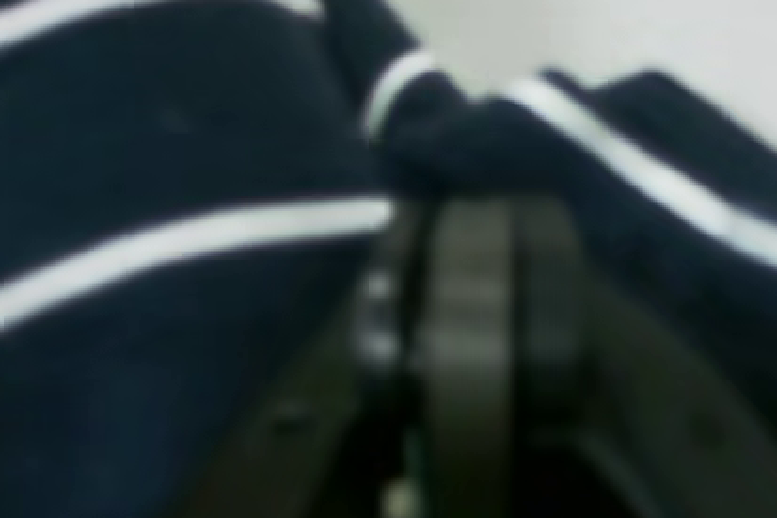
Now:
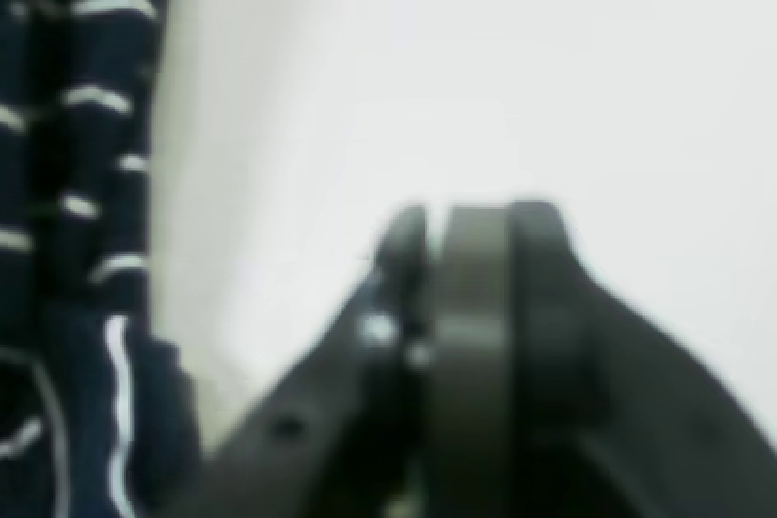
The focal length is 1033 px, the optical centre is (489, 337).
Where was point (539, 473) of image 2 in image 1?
on the gripper
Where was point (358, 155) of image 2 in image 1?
out of view
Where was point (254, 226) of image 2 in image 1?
out of view
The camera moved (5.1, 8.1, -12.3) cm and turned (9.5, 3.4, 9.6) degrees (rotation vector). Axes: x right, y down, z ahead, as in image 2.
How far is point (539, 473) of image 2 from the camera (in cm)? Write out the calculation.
Same point in image 1: it moves with the camera, so can't triangulate
Depth by eye ≈ 9.3 cm
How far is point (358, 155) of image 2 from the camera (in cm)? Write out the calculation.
Same point in image 1: out of view, so can't triangulate
Depth by eye ≈ 23.0 cm
